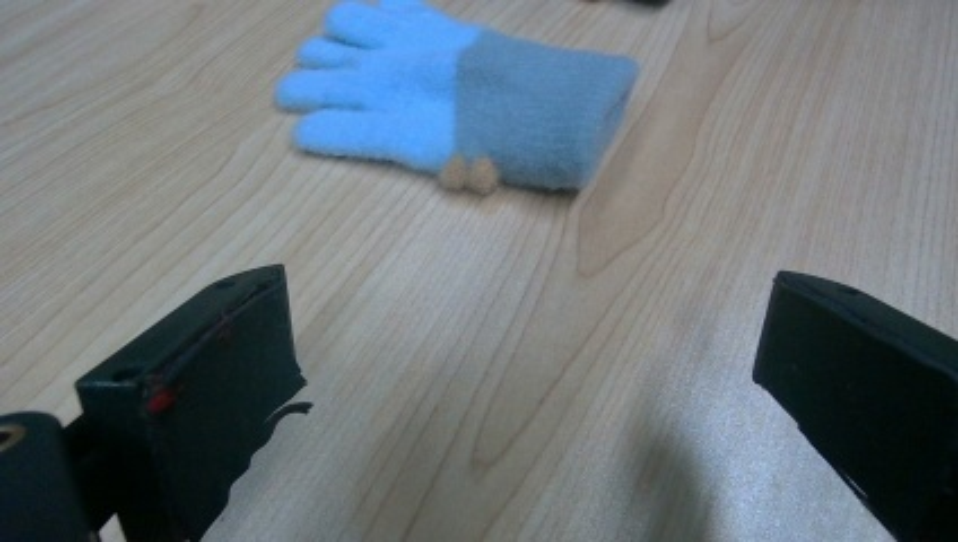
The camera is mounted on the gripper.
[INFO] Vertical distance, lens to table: 0.118 metres
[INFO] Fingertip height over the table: 0.019 metres
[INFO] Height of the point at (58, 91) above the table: 0.000 metres
